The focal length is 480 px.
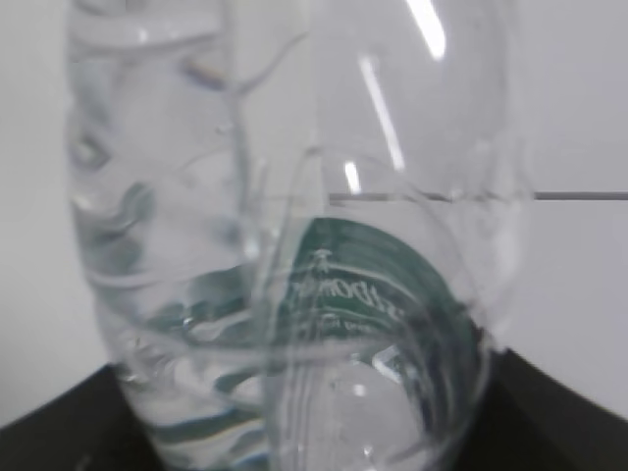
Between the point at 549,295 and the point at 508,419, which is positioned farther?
the point at 549,295

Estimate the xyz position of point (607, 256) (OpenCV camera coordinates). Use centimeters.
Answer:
(15.4, 2.0, 25.6)

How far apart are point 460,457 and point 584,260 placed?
0.689 feet

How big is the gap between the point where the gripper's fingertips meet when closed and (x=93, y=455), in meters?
0.067

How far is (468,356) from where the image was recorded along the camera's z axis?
0.087 meters

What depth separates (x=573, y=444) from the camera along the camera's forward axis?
0.198 feet

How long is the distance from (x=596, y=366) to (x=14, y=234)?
32.6 centimetres

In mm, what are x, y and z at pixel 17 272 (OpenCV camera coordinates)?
(-166, 30, 269)

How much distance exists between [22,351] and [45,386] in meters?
0.032

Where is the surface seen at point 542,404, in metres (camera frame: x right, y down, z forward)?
(0.033, 0.027, 0.071)

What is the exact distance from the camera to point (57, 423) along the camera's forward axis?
0.223 ft

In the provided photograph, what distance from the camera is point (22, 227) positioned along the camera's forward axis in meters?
0.276

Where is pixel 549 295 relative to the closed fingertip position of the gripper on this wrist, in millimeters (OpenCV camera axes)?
(130, 18, 147)

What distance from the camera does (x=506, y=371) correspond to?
0.268 ft

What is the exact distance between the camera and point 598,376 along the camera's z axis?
0.262m

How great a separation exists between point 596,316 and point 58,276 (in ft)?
1.043

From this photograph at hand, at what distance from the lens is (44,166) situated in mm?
300

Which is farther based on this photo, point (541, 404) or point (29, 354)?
point (29, 354)

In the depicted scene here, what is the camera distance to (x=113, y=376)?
0.082 meters

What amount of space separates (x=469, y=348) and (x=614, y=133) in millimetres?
225

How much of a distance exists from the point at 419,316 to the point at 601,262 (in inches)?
7.72

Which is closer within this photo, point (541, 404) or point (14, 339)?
point (541, 404)

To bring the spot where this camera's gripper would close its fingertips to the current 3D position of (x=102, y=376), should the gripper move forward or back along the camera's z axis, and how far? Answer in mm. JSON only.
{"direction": "back", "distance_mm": 39}

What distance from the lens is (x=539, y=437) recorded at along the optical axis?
0.205ft

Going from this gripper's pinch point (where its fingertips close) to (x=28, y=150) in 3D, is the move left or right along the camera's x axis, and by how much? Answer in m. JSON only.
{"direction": "left", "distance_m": 0.168}
